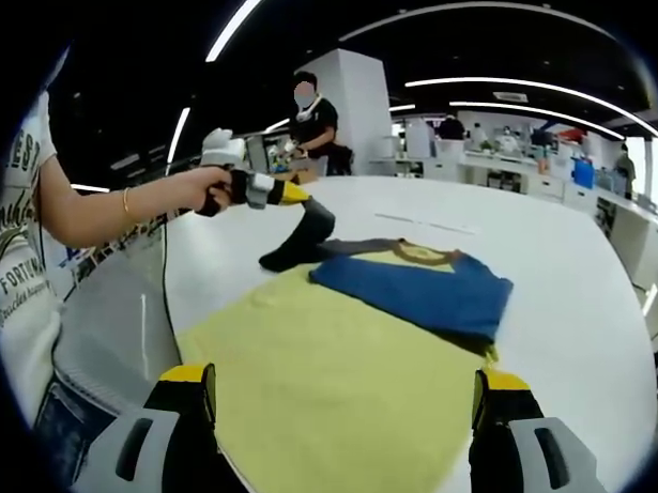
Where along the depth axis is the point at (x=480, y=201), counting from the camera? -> I'd estimate 627 mm.
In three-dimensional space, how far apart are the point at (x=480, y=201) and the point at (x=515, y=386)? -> About 742 mm.
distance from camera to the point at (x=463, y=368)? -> Depth: 173 mm.
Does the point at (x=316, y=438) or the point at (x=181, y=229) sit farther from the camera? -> I'd go with the point at (x=181, y=229).
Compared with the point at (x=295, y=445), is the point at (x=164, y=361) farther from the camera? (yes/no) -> yes
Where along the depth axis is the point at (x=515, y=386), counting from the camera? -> 59 mm or so.
